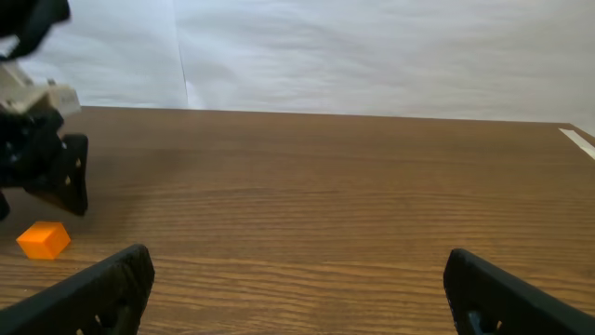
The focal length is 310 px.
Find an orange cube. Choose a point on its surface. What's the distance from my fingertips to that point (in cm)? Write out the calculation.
Where the fingertips would meet: at (296, 264), depth ≈ 9.9 cm
Orange cube: at (44, 240), depth ≈ 29.3 cm
Forward = object depth − fingertip depth = 29.3 − 9.9 = 19.4 cm
Right of the fingertips ≈ -24.5 cm
Down from the fingertips ≈ 3.7 cm
Total distance = √(forward² + right² + down²) = √(19.4² + (-24.5)² + 3.7²) = 31.5 cm
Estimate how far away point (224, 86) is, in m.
0.608
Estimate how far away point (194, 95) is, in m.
0.621
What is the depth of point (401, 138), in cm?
55.3
